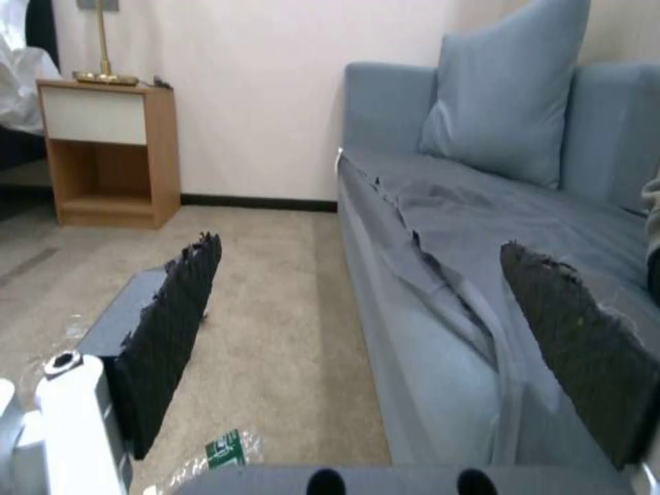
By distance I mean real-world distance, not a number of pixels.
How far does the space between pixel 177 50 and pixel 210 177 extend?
0.470 meters

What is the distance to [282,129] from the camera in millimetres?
1715

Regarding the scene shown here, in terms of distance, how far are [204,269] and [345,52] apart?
5.629 feet

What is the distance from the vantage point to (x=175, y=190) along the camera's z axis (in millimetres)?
1667

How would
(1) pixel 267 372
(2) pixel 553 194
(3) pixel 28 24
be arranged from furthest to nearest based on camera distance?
(3) pixel 28 24
(2) pixel 553 194
(1) pixel 267 372

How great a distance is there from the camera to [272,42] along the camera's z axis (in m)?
1.616

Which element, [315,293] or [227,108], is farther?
[227,108]

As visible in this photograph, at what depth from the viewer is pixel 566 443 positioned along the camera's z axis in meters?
0.287

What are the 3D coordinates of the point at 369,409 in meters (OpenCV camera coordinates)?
(0.086, 0.266, 0.738)

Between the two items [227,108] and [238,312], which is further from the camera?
[227,108]

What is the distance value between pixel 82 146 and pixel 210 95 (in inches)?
23.56

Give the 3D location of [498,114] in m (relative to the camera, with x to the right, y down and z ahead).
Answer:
(0.574, -0.346, 1.143)

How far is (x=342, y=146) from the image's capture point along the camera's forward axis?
5.323ft

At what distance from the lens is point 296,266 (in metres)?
1.278

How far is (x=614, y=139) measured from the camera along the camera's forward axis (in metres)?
0.907

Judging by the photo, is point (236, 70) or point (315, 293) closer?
point (315, 293)

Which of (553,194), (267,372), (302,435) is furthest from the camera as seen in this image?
(553,194)

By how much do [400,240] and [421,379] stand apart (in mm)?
225

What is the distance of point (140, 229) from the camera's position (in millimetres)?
1448

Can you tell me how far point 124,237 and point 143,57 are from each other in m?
0.693

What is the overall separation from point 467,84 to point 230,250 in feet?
3.448

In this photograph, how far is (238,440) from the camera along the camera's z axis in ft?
1.832

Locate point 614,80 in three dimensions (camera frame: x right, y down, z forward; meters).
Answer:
(0.776, -0.347, 0.911)
